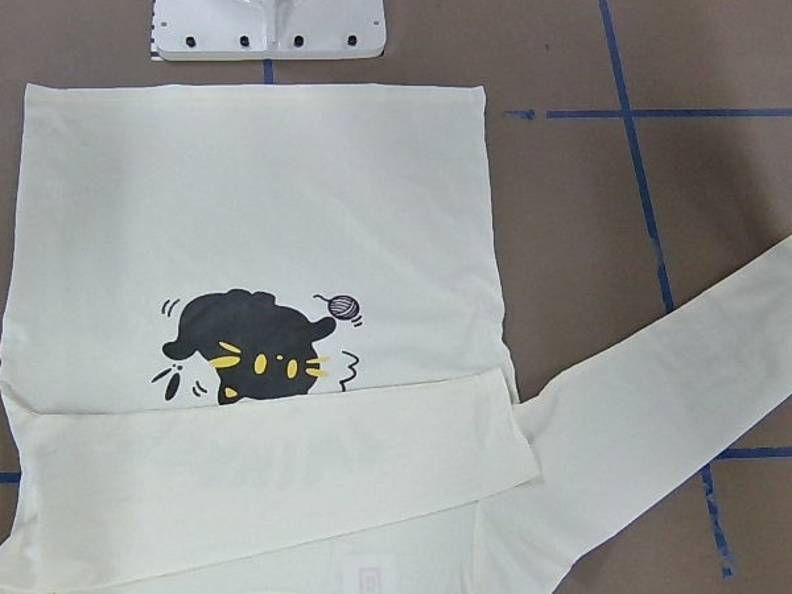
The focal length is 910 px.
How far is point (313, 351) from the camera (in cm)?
88.5
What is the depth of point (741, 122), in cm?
102.4
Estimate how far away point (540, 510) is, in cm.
81.1
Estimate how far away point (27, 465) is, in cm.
81.2
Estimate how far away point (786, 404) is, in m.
0.88
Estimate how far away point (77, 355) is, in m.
0.87
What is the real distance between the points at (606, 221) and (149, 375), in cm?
50.0
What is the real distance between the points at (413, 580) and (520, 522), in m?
0.11
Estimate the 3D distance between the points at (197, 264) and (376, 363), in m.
0.21
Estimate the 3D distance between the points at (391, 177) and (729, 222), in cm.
36.3
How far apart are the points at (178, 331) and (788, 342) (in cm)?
60.8
